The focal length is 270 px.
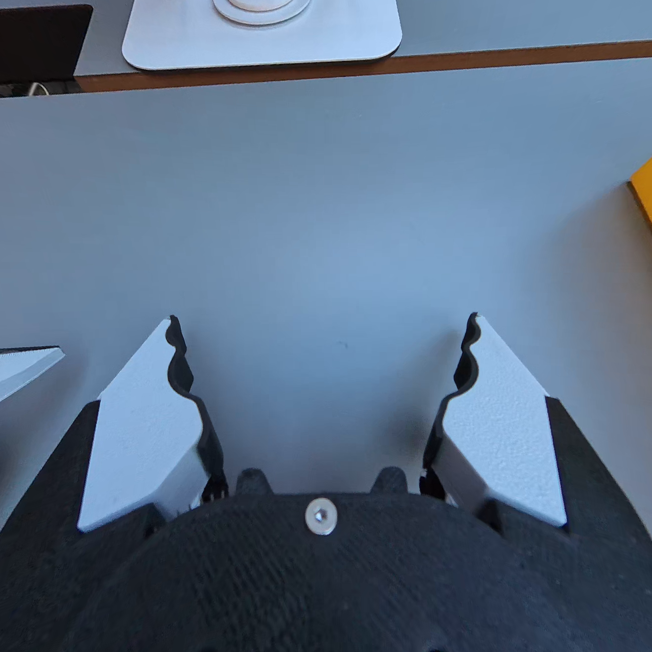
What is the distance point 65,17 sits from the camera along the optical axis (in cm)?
24.1

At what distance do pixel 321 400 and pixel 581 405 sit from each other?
0.430 ft

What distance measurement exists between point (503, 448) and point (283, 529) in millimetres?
53

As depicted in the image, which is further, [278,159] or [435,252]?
[278,159]

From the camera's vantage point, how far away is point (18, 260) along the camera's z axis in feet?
0.55

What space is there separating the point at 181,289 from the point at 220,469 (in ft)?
0.33

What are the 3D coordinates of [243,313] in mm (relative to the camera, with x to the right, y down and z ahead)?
(-47, -7, 156)

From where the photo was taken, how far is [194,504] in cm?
7.1

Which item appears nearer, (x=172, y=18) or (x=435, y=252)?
(x=435, y=252)

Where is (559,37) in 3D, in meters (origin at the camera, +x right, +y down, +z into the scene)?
(0.189, -0.233, 0.221)

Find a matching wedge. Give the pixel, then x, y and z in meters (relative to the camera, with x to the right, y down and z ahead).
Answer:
[24,367], at (-0.131, 0.018, 0.119)

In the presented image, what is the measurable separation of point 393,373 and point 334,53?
0.25 metres

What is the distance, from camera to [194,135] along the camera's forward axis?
0.20 m

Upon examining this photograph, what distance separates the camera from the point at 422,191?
0.589 feet

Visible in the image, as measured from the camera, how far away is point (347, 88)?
0.21 m

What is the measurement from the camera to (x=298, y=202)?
0.587 feet

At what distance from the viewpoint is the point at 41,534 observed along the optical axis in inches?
2.02

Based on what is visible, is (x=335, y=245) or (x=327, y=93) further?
(x=327, y=93)

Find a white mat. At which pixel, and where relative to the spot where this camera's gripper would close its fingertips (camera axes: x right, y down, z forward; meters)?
(261, 38), offset (-0.051, -0.219, 0.068)
